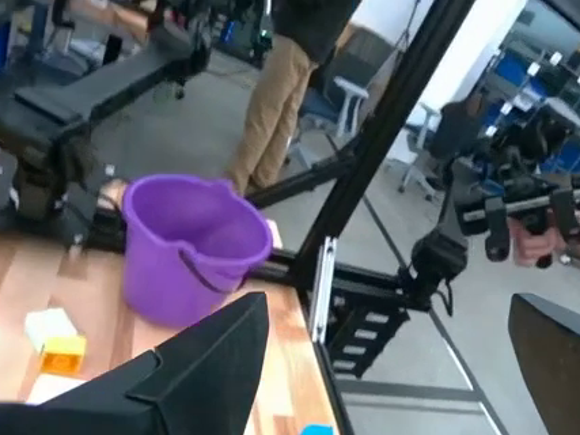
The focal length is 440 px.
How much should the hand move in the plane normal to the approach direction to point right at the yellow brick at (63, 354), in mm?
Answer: 276 to the left and 179 down
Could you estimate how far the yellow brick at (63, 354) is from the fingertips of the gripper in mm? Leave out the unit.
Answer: 406
